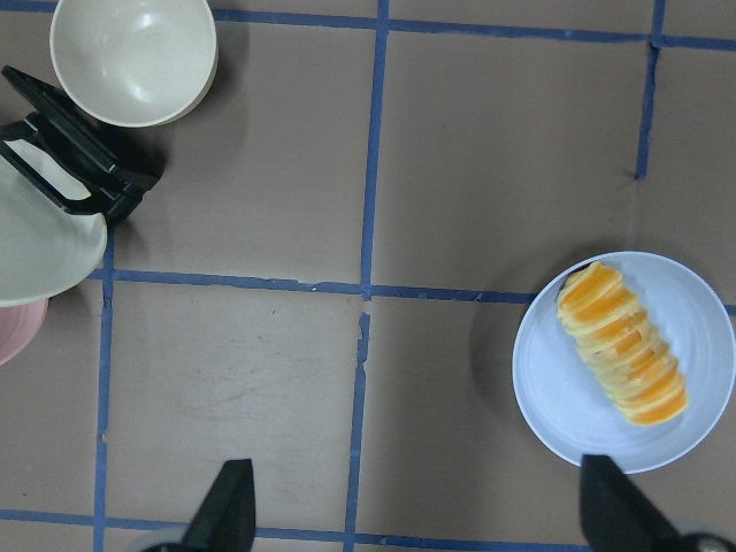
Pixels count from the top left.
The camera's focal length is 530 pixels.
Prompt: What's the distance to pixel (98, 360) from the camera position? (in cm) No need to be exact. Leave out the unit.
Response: 50

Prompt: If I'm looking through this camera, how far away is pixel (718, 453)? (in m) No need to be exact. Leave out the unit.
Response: 0.50

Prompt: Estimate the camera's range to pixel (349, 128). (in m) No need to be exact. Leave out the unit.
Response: 0.49

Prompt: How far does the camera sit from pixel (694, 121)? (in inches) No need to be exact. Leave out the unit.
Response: 19

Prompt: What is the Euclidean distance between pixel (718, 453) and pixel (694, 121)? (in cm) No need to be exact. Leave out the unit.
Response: 31

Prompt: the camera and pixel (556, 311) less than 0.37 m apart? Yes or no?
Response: no

